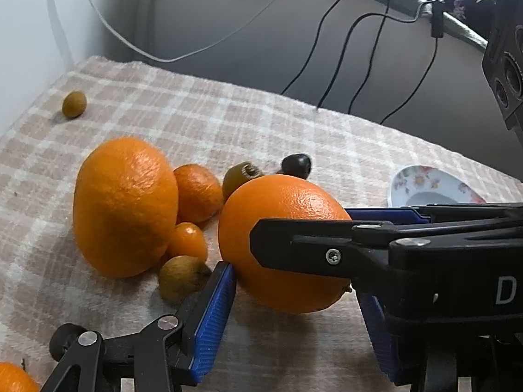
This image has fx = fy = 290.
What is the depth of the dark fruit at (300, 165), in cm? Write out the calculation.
True span ≈ 2.5 cm
Edges: (282, 161), (311, 168)
Span in the image = √((311 - 282)² + (168 - 161)²) = 30 px
Depth = focal length · true span / span in the image = 290 · 2.5 / 30 = 24.2 cm
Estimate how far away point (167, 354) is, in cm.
6.5
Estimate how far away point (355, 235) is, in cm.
8.2
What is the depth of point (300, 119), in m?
0.313
